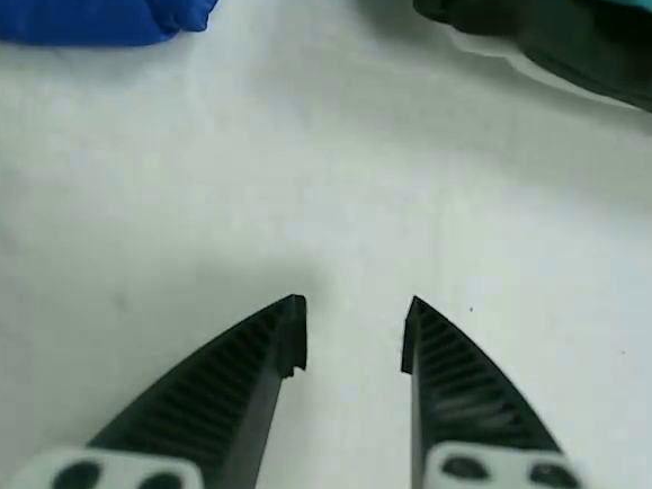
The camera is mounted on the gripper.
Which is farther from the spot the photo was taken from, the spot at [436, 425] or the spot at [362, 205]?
the spot at [362, 205]
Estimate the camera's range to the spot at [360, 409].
0.149 metres
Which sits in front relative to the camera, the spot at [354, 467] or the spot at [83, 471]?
the spot at [83, 471]
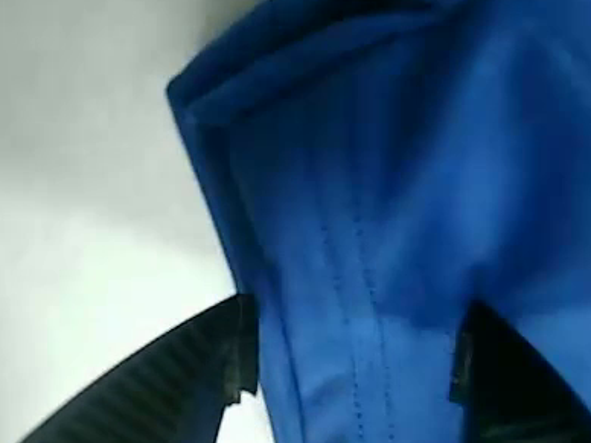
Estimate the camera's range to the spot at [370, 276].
0.125 metres
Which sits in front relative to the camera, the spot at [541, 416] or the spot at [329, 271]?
the spot at [541, 416]
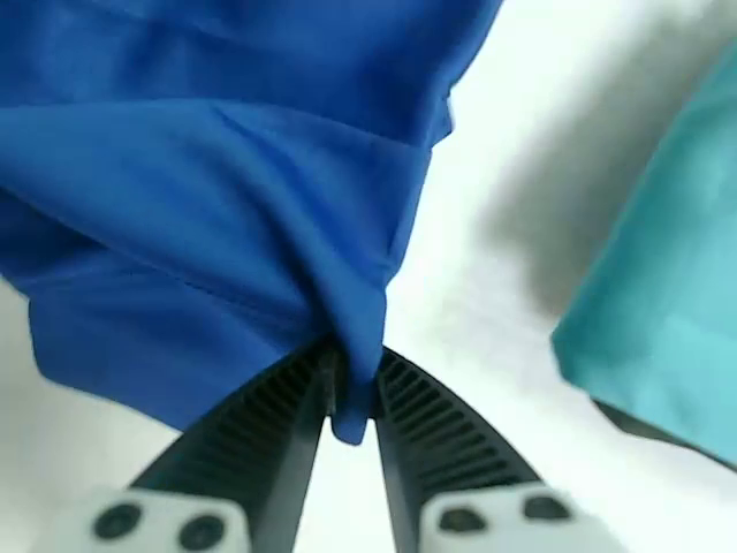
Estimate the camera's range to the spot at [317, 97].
0.173 metres
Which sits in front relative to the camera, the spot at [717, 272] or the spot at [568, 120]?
the spot at [717, 272]
